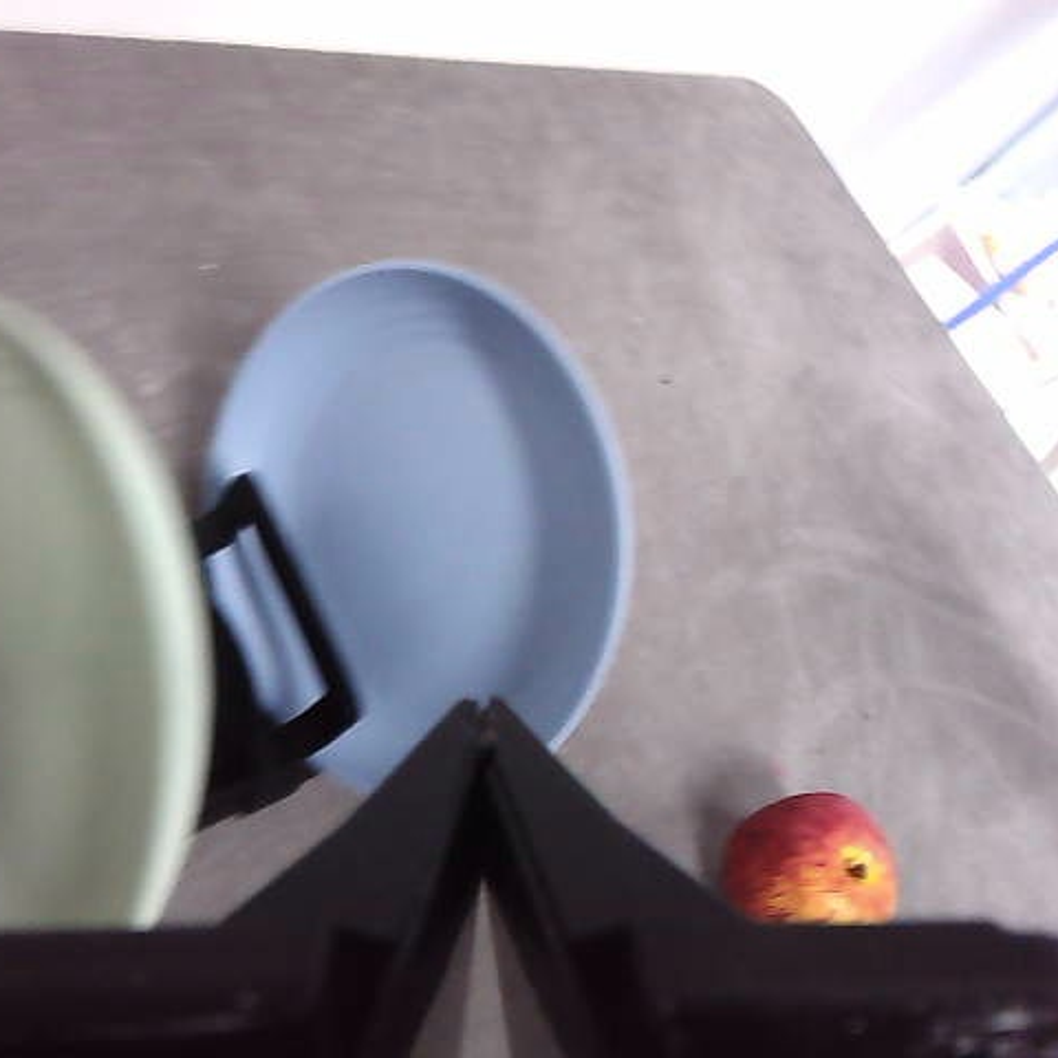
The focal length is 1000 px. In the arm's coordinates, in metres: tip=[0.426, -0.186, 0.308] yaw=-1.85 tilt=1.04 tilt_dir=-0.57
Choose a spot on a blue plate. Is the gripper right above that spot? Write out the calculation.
Blue plate: pixel (417, 497)
Where the gripper would land: (111, 1043)
Offset right in the image ~ 0.062 m
Offset up in the image ~ 0.185 m
Image right, in the arm's axes = (cos(yaw), sin(yaw)) = (cos(-1.85), sin(-1.85)) = (-0.276, -0.961)
Image up, in the arm's axes = (-sin(yaw), cos(yaw)) = (0.961, -0.276)
Move = offset right * image right + offset up * image up = 0.062 * (-0.276, -0.961) + 0.185 * (0.961, -0.276) = (0.161, -0.111) m
Target = tip + move = (0.426, -0.186) + (0.161, -0.111) = (0.587, -0.297) m
Length of the move = sqrt(0.161**2 + (-0.111)**2) = 0.196 m
Lined up (within 0.02 m)? 0.196 >= 0.02, so no
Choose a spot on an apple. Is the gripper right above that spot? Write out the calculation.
Apple: pixel (814, 858)
Where the gripper would land: (111, 1043)
Offset right in the image ~ 0.274 m
Offset up in the image ~ 0.082 m
Image right, in the arm's axes = (cos(yaw), sin(yaw)) = (cos(-1.85), sin(-1.85)) = (-0.276, -0.961)
Image up, in the arm's axes = (-sin(yaw), cos(yaw)) = (0.961, -0.276)
Move = offset right * image right + offset up * image up = 0.274 * (-0.276, -0.961) + 0.082 * (0.961, -0.276) = (0.003, -0.286) m
Target = tip + move = (0.426, -0.186) + (0.003, -0.286) = (0.429, -0.472) m
Length of the move = sqrt(0.003**2 + (-0.286)**2) = 0.286 m
Lined up (within 0.02 m)? 0.286 >= 0.02, so no
